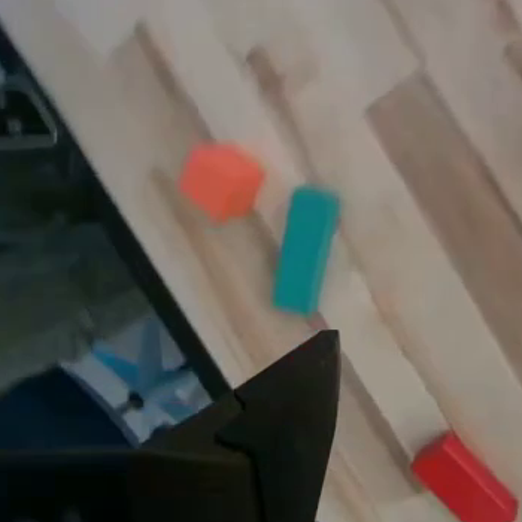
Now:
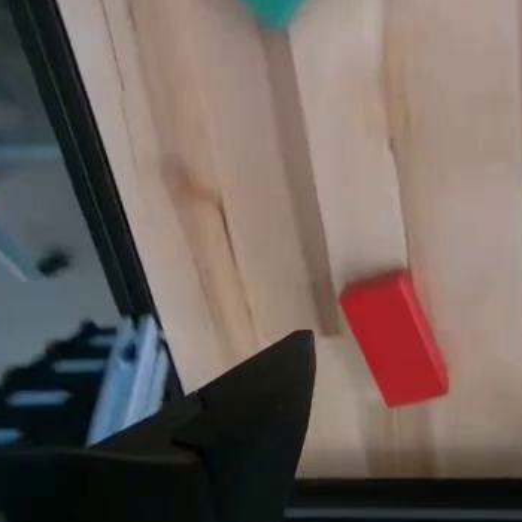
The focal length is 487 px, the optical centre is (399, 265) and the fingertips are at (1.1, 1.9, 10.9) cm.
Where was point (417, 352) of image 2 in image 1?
[478, 492]
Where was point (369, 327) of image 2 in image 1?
[437, 482]
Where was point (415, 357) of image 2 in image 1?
[479, 496]
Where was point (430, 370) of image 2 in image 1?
[494, 505]
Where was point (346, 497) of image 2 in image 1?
out of view
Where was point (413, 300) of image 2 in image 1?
[461, 453]
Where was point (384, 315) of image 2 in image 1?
[445, 469]
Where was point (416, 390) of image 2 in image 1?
[491, 521]
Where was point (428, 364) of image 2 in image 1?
[491, 500]
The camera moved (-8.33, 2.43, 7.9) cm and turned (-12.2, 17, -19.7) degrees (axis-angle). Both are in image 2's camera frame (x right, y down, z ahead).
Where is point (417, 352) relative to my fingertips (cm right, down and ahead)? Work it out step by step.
Same point in image 1: (478, 492)
Lens distortion: small
Corrected for the turn = (478, 492) rotated by (12.2, -17, 19.7) degrees = (274, 368)
Shift in x = 274 - 417 = -143 px
Pixels from centre = 274 - 399 = -125 px
Depth = (focal length × move right - pixels from centre × move ahead) / shift = (487 × (-8.33) - (-125) × 7.9) / (-143) = (-4056.71 - (-987.5)) / (-143) = -3069.21 / (-143) = 21.5 cm
Right of the camera = (x - centre x) × depth / focal length = (417 - 399) × 21.5 / 487 = 0.8 cm
Down from the camera = (y - centre y) × depth / focal length = (352 - 265) × 21.5 / 487 = 3.8 cm
From the fingertips = (right, down, depth) - fingertips = (0.8, 3.8, 21.5) - (1.1, 1.9, 10.9) = (-0.3, 1.9, 10.6) cm
Between the fingers? no
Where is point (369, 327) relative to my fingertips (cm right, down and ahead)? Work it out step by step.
Same point in image 1: (437, 482)
Lens distortion: small
Corrected for the turn = (437, 482) rotated by (12.2, -17, 19.7) degrees = (238, 350)
Shift in x = 238 - 369 = -131 px
Pixels from centre = 238 - 399 = -161 px
Depth = (focal length × move right - pixels from centre × move ahead) / shift = (487 × (-8.33) - (-161) × 7.9) / (-131) = (-4056.71 - (-1271.9)) / (-131) = -2784.81 / (-131) = 21.3 cm
Right of the camera = (x - centre x) × depth / focal length = (369 - 399) × 21.3 / 487 = -1.3 cm
Down from the camera = (y - centre y) × depth / focal length = (327 - 265) × 21.3 / 487 = 2.7 cm
From the fingertips = (right, down, depth) - fingertips = (-1.3, 2.7, 21.3) - (1.1, 1.9, 10.9) = (-2.4, 0.8, 10.4) cm
Between the fingers? no
